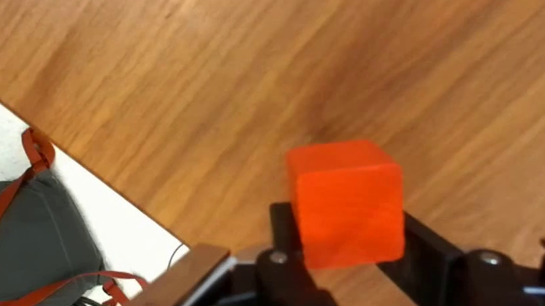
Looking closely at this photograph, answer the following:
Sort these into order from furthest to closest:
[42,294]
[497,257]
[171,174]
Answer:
1. [42,294]
2. [171,174]
3. [497,257]

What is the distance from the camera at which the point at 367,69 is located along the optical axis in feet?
0.609

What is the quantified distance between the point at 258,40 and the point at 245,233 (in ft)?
0.270

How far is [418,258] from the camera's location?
145 mm

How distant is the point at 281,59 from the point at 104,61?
68mm

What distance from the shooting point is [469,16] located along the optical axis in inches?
7.05

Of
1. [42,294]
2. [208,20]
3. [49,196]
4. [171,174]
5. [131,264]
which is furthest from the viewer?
[131,264]

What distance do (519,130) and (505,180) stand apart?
0.069 feet

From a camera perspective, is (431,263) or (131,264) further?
(131,264)

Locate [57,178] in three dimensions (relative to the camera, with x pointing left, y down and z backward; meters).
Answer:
(0.446, 0.054, -0.996)

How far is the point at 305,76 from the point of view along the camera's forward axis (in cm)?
18.7

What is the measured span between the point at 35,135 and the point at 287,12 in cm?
91.1

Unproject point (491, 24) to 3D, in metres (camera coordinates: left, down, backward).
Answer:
(-0.079, -0.046, -0.180)

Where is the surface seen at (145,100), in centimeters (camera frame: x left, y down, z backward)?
(5.0, -2.0, -19.2)

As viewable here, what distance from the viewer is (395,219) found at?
142 millimetres

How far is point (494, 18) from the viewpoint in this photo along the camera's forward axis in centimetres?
17.9

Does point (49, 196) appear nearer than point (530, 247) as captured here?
No

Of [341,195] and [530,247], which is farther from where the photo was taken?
[530,247]

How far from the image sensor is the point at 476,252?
128mm

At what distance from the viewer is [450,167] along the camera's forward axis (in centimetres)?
19.8

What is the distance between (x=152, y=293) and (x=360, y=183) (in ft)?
0.213

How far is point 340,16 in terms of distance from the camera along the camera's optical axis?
7.06 inches

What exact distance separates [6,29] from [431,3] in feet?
0.516
